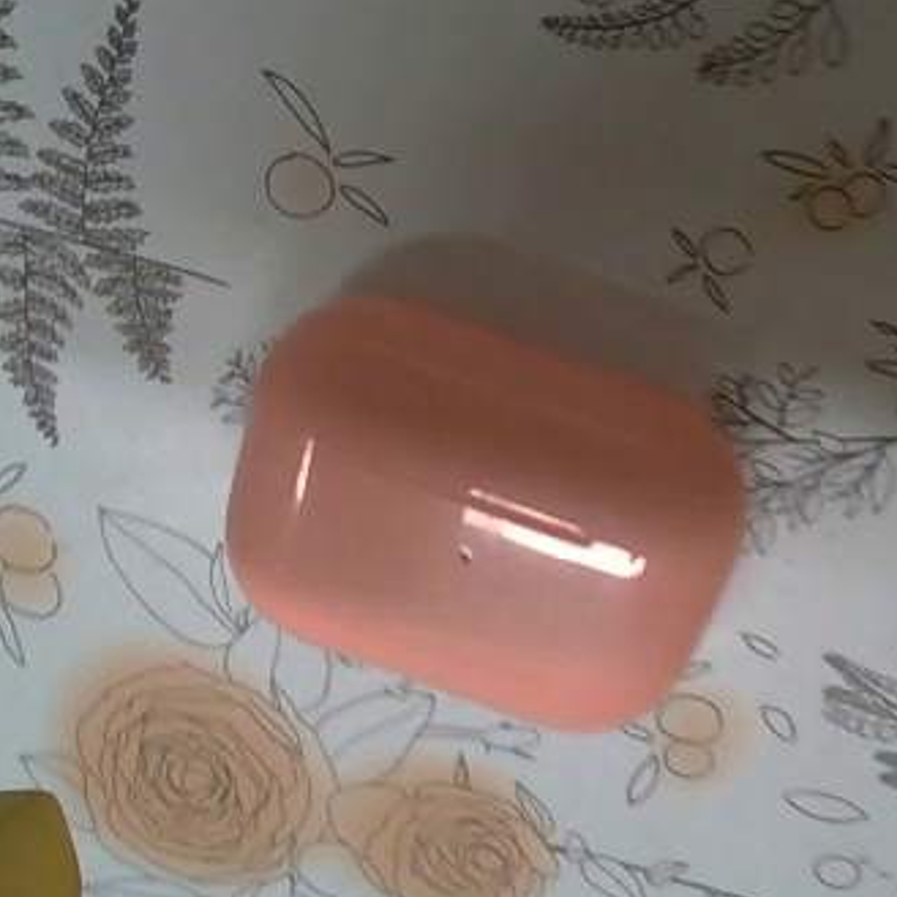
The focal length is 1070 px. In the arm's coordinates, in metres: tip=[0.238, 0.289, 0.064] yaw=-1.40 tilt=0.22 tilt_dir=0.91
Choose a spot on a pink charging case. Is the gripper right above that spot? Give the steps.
Pink charging case: pixel (500, 522)
Spot straight below the gripper: (574, 655)
Gap right in the picture: about -0.008 m
Gap up in the picture: about 0.017 m
Picture right, in the arm's axes = (cos(yaw), sin(yaw)) = (cos(-1.40), sin(-1.40)) = (0.170, -0.985)
Picture up, in the arm's axes = (-sin(yaw), cos(yaw)) = (0.985, 0.170)
Move = gap right * picture right + gap up * picture up = -0.008 * (0.170, -0.985) + 0.017 * (0.985, 0.170) = (0.015, 0.011) m
Target = tip + move = (0.238, 0.289) + (0.015, 0.011) = (0.253, 0.300) m
Length of the move = sqrt(0.015^2 + 0.011^2) = 0.019 m
Lined up (within 0.02 m)? 0.019 < 0.02, so yes
